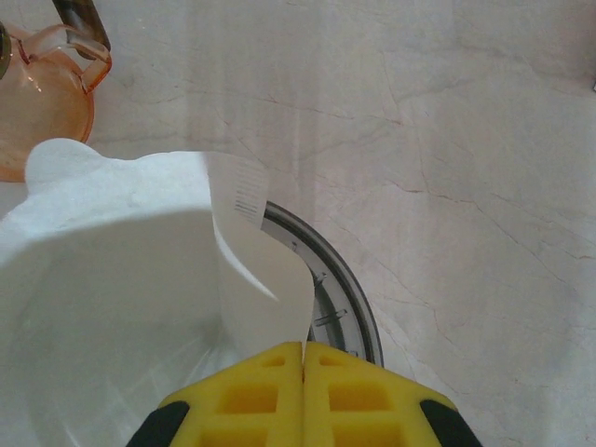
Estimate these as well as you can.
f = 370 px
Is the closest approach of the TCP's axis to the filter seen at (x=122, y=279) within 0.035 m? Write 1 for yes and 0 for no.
0

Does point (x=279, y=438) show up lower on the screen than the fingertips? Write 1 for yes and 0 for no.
1

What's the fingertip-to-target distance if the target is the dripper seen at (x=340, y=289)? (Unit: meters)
about 0.022 m

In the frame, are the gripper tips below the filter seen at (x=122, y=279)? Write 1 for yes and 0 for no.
1

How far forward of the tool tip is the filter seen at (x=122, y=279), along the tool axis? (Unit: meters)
about 0.025 m

